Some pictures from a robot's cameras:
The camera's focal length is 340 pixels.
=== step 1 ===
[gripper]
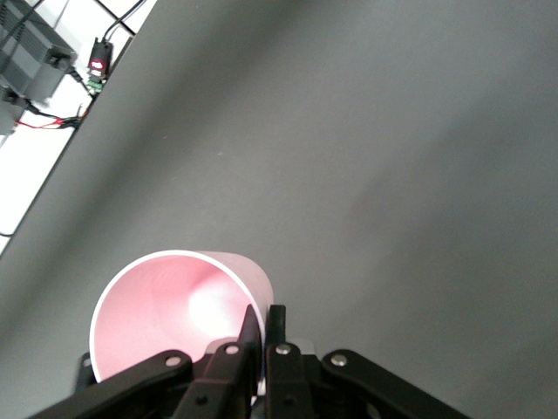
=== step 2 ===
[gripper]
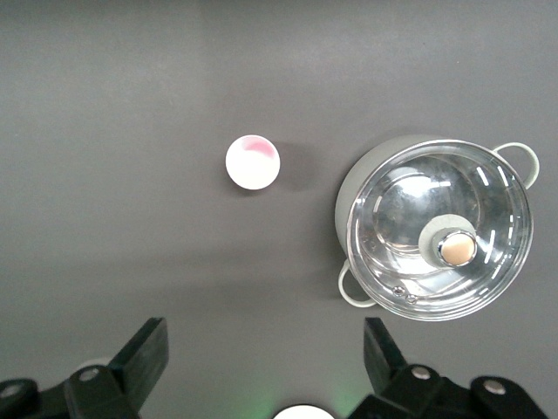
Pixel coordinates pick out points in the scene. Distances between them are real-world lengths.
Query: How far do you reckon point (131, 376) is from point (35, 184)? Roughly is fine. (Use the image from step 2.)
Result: 596 millimeters
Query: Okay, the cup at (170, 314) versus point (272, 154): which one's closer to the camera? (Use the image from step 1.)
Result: the cup at (170, 314)
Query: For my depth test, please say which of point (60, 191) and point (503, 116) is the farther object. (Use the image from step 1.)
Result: point (60, 191)
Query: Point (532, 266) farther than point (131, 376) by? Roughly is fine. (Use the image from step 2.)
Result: 458 millimeters
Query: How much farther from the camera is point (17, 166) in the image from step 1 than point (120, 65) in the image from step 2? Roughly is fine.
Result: 141 millimeters
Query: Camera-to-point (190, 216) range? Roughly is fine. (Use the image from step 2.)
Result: 578 millimeters
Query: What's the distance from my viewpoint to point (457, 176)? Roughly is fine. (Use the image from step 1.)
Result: 516 millimeters
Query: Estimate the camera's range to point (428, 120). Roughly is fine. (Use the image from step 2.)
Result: 531 millimeters
